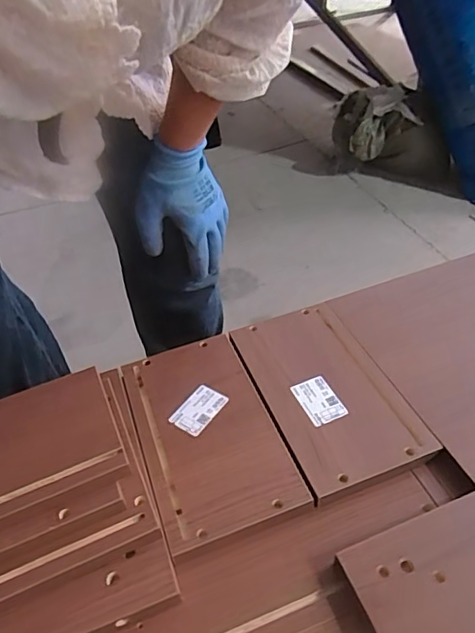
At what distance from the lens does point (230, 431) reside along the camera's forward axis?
1.775 ft

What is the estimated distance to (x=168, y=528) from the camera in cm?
46.3

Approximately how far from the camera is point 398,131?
1660mm

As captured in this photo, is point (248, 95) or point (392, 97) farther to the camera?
point (392, 97)

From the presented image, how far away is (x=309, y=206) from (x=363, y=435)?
1.25 meters

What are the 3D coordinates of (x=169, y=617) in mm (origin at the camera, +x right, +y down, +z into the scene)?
(-57, 251, 423)

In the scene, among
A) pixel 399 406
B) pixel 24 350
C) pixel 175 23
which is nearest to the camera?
pixel 175 23

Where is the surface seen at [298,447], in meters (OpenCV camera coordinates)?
(0.063, 0.133, 0.518)

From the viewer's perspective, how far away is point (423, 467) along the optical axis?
0.51 m

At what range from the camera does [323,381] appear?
1.886 ft

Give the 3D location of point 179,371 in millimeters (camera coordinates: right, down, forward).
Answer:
(-70, 67, 616)

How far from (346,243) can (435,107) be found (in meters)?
0.51

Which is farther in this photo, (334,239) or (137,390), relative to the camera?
(334,239)

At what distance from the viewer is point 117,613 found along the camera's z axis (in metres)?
0.42

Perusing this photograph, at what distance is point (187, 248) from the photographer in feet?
2.02

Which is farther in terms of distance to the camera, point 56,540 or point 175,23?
point 56,540

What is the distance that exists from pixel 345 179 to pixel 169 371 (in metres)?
1.29

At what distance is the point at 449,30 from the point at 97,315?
1.25m

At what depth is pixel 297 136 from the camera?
203.6 cm

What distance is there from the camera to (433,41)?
1460 millimetres

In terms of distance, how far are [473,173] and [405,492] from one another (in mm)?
1289

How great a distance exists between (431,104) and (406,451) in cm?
139.1

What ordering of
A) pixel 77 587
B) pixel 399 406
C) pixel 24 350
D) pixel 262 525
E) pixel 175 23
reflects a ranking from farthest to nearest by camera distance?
pixel 24 350 → pixel 399 406 → pixel 262 525 → pixel 77 587 → pixel 175 23
